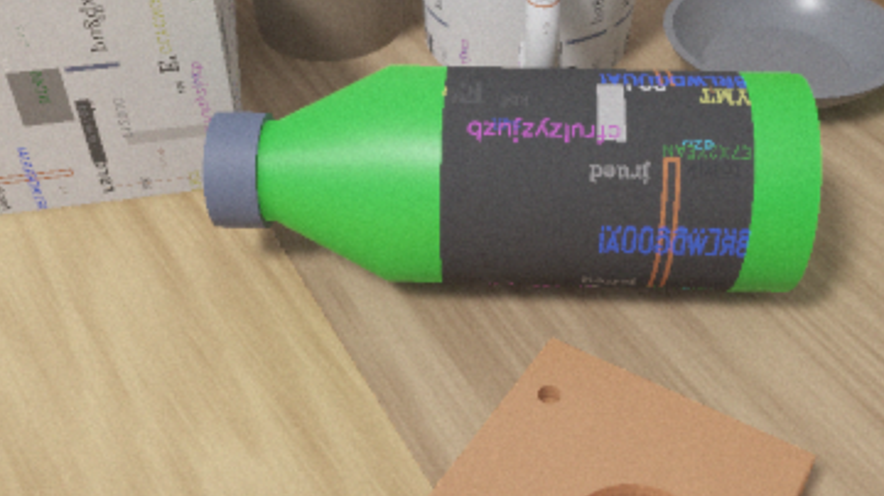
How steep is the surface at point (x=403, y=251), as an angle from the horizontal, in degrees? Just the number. 85
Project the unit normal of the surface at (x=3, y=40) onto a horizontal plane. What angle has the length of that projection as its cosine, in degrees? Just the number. 0
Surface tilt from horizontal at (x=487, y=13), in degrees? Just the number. 89
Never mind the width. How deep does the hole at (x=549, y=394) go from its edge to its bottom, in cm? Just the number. 0.4
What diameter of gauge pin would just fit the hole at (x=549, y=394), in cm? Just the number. 0.5
